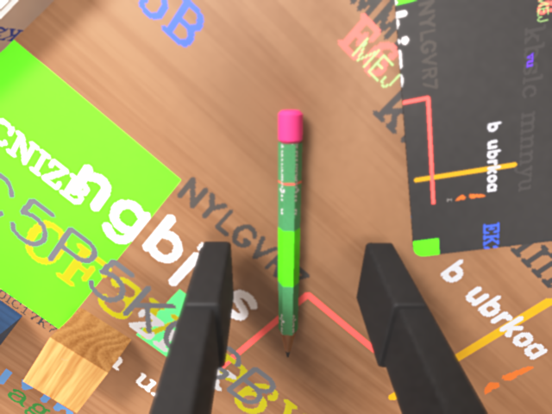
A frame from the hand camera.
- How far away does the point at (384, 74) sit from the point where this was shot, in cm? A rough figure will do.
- about 9 cm
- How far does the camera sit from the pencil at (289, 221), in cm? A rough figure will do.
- about 11 cm
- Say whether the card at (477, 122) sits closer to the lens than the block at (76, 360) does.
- yep
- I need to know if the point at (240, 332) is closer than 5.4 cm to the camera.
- nope
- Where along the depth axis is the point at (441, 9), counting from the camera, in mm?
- about 86 mm
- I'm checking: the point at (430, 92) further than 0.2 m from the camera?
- nope
